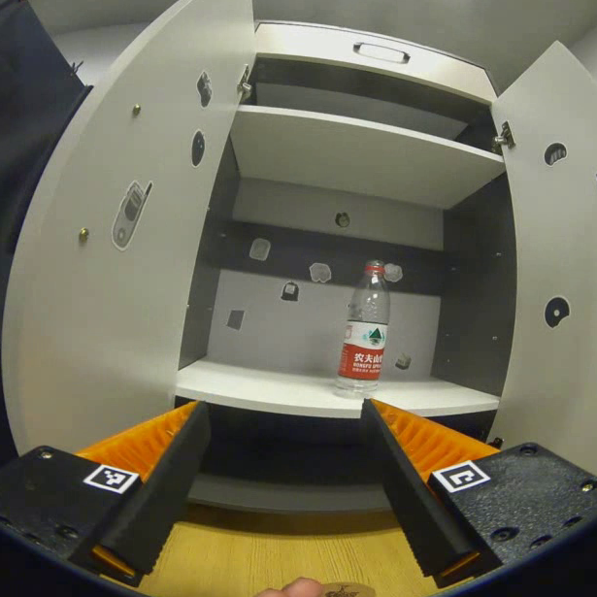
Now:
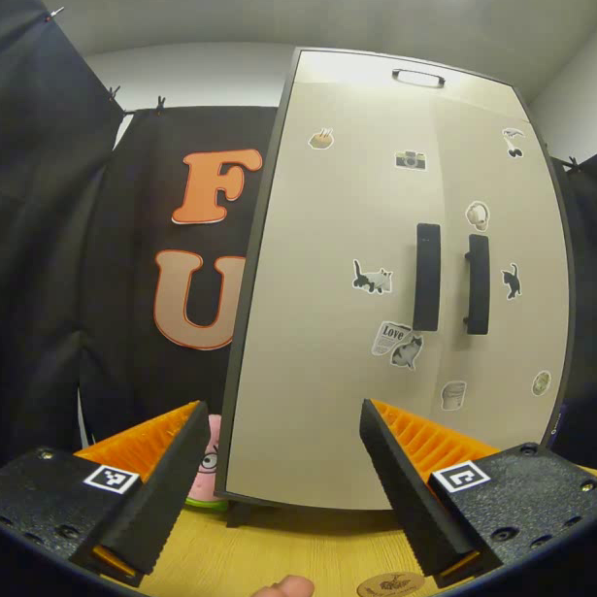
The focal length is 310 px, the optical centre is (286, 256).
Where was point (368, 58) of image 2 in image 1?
[333, 32]
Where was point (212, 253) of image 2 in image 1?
hidden
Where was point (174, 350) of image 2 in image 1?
hidden
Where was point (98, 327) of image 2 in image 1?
hidden
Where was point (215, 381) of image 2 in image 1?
hidden
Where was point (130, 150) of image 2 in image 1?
hidden
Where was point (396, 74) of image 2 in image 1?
[358, 47]
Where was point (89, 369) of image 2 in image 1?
hidden
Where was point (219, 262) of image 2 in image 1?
hidden
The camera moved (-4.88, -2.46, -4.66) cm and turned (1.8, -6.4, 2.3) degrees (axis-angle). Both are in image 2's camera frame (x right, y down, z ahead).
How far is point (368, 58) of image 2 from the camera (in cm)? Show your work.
Same point in image 1: (333, 32)
Lens distortion: too large to triangulate
Depth by eye ≈ 53.6 cm
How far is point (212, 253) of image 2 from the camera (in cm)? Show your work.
Same point in image 1: hidden, so can't triangulate
Depth by eye ≈ 93.5 cm
